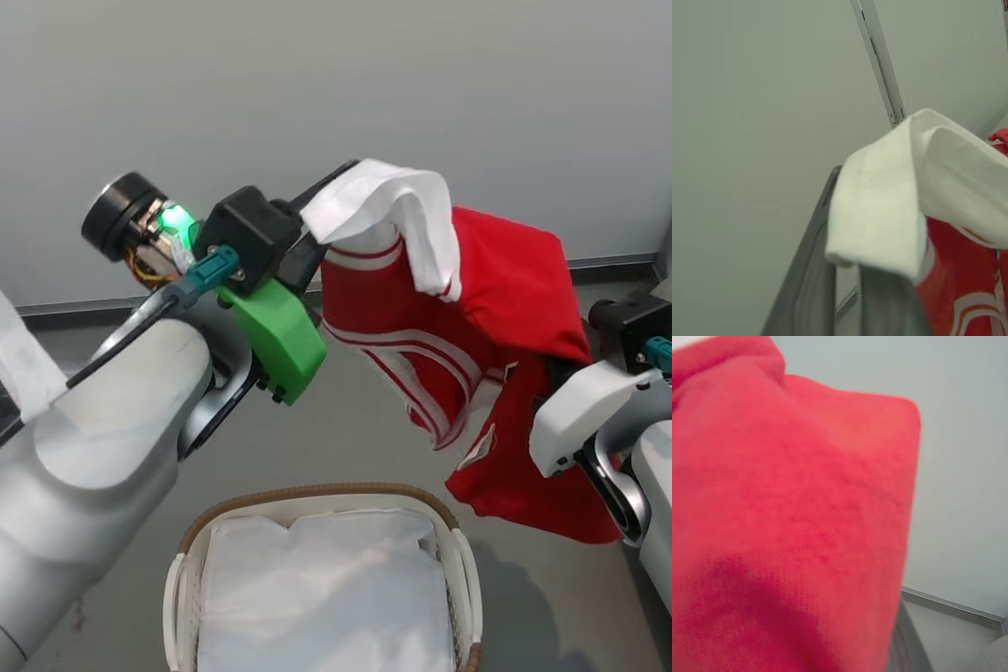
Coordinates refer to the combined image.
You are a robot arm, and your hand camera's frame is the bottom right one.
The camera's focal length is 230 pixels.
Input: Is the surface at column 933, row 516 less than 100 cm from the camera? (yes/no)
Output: Yes.
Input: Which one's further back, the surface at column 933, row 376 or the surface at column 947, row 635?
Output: The surface at column 947, row 635.
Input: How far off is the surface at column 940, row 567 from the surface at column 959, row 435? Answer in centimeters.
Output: 35.4 cm.
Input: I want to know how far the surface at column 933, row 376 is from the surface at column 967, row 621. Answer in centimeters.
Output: 69.9 cm.
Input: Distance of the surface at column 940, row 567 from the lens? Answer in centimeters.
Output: 62.5 cm.
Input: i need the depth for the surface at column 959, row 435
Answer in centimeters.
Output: 47.3 cm.
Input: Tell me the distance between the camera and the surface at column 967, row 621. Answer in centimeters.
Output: 69.2 cm.
